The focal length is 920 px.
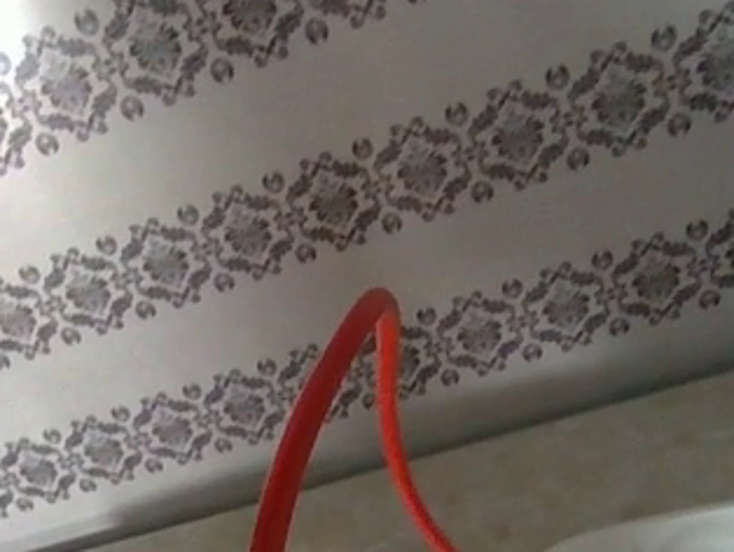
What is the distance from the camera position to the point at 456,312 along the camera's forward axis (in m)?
0.64

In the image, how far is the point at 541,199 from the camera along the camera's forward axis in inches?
23.76

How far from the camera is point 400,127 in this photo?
1.876 ft

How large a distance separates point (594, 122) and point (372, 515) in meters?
0.30

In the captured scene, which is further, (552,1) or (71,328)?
(71,328)

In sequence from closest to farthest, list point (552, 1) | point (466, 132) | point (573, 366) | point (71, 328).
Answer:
1. point (552, 1)
2. point (466, 132)
3. point (71, 328)
4. point (573, 366)

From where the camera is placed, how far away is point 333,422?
2.253ft

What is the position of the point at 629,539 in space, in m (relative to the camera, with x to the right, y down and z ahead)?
(0.137, 0.139, 0.495)

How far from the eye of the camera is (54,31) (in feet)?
1.72

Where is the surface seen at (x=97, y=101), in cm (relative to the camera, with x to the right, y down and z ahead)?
(-16.2, -10.5, 54.7)

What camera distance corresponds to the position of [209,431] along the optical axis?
0.69 meters

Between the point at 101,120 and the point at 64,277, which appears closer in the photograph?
the point at 101,120

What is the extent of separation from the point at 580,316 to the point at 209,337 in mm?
256

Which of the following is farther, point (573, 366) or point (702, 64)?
point (573, 366)

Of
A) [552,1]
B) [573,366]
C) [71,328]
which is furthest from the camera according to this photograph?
[573,366]

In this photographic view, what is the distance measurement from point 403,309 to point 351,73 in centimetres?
17.0

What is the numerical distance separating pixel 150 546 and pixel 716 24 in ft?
1.71

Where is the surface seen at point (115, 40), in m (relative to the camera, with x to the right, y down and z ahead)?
(-0.145, -0.136, 0.529)

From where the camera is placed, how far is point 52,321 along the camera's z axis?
2.049 feet

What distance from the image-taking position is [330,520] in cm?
65.3

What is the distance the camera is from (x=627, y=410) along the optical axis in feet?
2.13

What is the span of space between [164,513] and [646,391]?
1.248 ft

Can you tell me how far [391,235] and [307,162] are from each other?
0.07 meters
